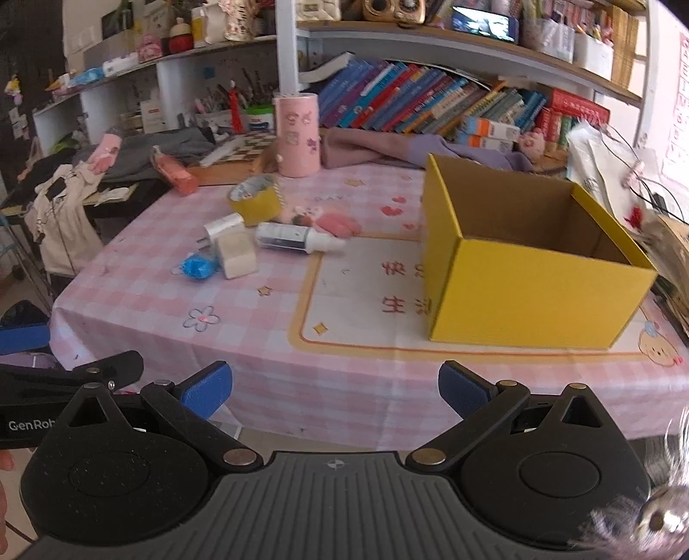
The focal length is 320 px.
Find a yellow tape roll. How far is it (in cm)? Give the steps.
Pixel: (254, 199)
Endpoints: (234, 211), (279, 189)
Span in the image = √((279 - 234)² + (211 - 189)²) = 50 px
Real span ≈ 7.3 cm
Distance = focal length × real span / span in the image = 320 × 7.3 / 50 = 46.7 cm
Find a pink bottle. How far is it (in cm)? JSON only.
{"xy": [295, 111], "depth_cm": 52.3}
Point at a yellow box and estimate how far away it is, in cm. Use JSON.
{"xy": [527, 261], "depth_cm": 22.1}
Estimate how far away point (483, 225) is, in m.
0.430
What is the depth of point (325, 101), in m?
0.731
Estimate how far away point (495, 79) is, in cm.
69.0
